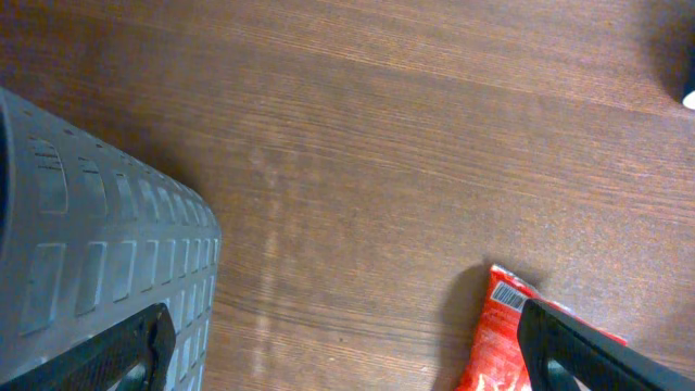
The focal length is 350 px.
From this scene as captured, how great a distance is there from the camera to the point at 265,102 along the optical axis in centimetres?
36.4

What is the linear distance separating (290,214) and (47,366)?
291mm

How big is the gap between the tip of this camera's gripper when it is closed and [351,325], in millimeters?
262

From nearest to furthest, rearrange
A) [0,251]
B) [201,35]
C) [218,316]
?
[0,251] → [218,316] → [201,35]

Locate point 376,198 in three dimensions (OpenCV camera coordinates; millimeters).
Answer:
(27, 2, 352)

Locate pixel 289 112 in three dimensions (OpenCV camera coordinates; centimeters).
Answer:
(-6.2, -8.6, 36.2)

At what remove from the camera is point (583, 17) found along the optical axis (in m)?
0.366

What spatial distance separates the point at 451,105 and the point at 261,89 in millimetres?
197

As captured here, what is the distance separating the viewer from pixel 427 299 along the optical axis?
1.120 feet

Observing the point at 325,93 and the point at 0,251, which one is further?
the point at 325,93

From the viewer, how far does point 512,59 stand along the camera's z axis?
364 millimetres

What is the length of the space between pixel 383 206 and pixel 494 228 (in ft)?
0.365

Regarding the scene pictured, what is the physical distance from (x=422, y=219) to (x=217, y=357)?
24.1cm

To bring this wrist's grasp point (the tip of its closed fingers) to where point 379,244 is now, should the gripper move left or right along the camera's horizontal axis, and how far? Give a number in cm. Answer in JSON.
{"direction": "right", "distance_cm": 3.1}

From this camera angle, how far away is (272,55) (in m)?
0.369

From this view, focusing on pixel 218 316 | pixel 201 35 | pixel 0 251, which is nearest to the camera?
pixel 0 251

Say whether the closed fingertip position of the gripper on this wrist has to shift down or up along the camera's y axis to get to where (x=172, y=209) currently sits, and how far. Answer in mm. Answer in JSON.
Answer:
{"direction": "up", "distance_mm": 26}

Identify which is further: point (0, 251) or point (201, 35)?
point (201, 35)

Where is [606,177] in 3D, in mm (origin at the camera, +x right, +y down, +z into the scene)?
(258, -19, 350)

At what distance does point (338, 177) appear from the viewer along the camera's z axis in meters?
0.355

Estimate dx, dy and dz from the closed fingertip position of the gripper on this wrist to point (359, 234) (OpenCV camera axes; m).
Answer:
(0.011, 0.003, 0.254)

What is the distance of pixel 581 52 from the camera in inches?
14.29

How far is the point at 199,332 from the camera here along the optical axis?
29.9 cm

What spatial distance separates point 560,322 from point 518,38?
0.369 metres

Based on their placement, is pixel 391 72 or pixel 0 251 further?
pixel 391 72

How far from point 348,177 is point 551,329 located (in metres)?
0.282

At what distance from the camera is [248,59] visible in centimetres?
36.9
